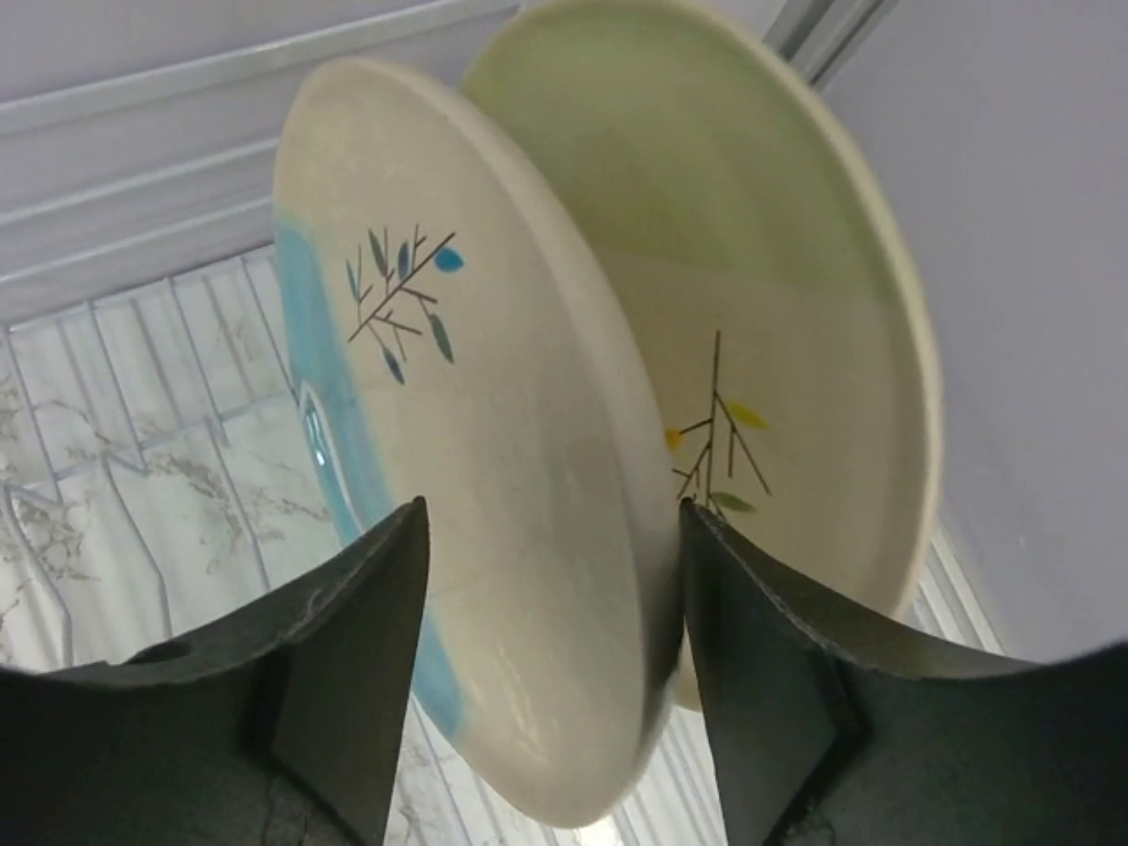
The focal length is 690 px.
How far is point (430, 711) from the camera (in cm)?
23.7
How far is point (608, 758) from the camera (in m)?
0.149
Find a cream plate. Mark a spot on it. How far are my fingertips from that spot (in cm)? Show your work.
Where the fingertips would meet: at (551, 520), depth ≈ 14.9 cm
Cream plate: at (467, 362), depth ≈ 15.5 cm
Forward = object depth − fingertip depth = 15.5 − 14.9 = 0.6 cm
Right of the fingertips ≈ -1.9 cm
Down from the fingertips ≈ -3.5 cm
Total distance = √(forward² + right² + down²) = √(0.6² + (-1.9)² + (-3.5)²) = 4.0 cm
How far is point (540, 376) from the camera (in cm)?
13.0
